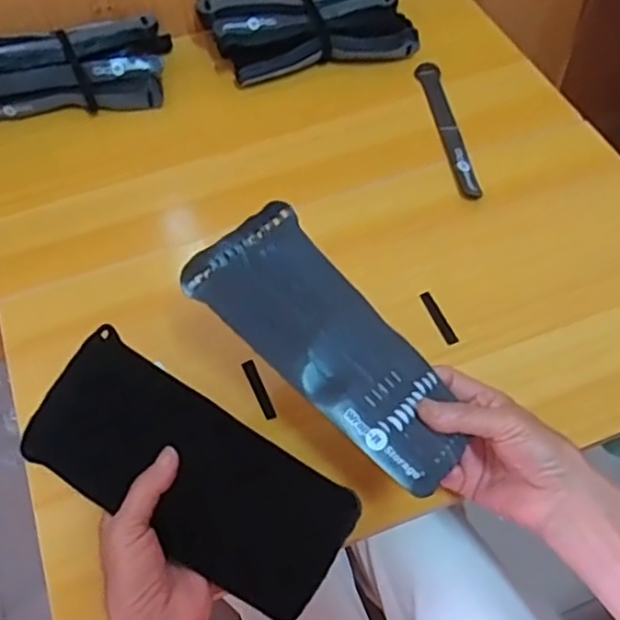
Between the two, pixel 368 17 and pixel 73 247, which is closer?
pixel 73 247

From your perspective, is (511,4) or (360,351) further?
(511,4)

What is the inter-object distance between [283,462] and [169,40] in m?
0.551

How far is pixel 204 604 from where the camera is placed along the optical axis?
361 mm

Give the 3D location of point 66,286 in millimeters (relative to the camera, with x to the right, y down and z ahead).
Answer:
(-209, -20, 551)

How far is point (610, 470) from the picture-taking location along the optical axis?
100.3 cm

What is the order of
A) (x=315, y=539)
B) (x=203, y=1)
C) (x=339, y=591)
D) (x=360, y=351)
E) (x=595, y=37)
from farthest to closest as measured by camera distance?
(x=595, y=37) → (x=203, y=1) → (x=339, y=591) → (x=360, y=351) → (x=315, y=539)

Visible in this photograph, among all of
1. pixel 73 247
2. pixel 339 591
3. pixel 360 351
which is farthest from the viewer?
pixel 73 247

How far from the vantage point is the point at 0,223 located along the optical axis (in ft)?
2.009

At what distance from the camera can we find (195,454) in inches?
15.04

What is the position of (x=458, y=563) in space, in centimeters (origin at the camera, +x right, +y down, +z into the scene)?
(11.4, 19.5, 49.9)

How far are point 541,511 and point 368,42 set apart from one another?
1.717 ft

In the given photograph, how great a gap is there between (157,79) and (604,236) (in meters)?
0.464

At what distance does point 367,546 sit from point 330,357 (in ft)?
0.687

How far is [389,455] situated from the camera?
0.385m

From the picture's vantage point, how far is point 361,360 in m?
0.414

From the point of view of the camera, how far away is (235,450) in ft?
1.265

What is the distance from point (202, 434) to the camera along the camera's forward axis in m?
0.386

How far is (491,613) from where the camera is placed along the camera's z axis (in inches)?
19.07

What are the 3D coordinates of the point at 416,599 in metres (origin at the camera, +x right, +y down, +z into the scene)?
(0.082, 0.225, 0.501)

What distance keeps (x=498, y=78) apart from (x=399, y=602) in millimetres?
527

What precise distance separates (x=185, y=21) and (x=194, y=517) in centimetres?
59.4

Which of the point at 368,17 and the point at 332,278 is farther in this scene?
the point at 368,17
